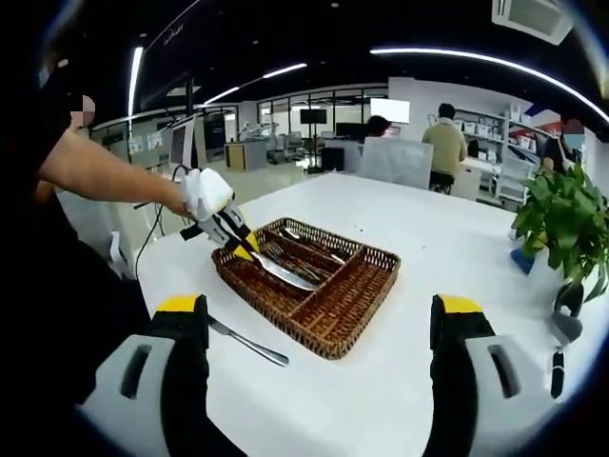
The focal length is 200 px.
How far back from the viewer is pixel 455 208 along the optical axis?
0.76 metres

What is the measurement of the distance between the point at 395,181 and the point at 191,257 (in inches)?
42.88

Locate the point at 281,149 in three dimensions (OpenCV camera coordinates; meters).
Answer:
(-1.022, -1.860, 5.780)

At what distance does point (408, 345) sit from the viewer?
0.25m

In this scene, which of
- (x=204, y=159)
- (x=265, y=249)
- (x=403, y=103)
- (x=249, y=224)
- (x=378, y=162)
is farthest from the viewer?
(x=204, y=159)

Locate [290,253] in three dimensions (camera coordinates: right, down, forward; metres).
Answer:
(-0.061, 0.102, 0.488)

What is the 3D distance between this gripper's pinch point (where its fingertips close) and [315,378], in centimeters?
20.4

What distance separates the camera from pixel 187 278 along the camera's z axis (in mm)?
401

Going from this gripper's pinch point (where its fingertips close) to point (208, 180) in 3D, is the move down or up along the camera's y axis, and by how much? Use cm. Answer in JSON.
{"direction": "up", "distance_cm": 10.4}

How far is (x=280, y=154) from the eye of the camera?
18.878ft

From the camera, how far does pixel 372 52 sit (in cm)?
285.3

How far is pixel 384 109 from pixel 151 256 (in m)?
3.27

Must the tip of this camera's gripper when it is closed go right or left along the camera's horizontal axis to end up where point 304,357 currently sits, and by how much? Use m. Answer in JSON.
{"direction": "left", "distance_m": 0.027}

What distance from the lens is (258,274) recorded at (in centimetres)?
42.6

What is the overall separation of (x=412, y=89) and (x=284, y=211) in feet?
17.90

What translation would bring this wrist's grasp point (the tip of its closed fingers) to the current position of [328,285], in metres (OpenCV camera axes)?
(0.013, 0.078, 0.224)

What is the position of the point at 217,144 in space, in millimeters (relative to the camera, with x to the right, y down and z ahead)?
(-3176, -2203, 5737)

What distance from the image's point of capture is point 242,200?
3273 mm

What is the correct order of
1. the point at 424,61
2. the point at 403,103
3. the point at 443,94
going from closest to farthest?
the point at 403,103
the point at 424,61
the point at 443,94

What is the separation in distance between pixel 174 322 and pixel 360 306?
13.27 inches

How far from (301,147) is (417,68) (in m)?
4.09

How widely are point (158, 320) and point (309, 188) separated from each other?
977 millimetres

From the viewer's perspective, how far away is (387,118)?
2.77 metres

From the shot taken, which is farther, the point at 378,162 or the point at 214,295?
the point at 378,162

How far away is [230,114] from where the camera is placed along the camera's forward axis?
565.4cm

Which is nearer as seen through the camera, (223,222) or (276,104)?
(223,222)

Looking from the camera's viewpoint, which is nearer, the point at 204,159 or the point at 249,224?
the point at 249,224
